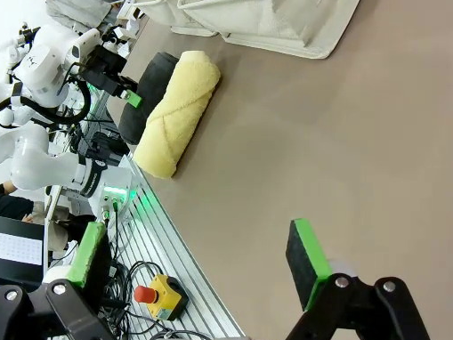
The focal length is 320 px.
Operator: What's the actual width across the yellow towel near [173, 121]?
A: 129 mm B: 73 mm
Robot: B
Operator: What does the yellow towel near [173, 121] measure lengthwise?
A: 133 mm B: 81 mm C: 219 mm
Robot: C
Operator: Along the viewing direction, how far away is the yellow towel near [173, 121]?
A: 169 mm B: 529 mm C: 299 mm D: 938 mm
Robot: B
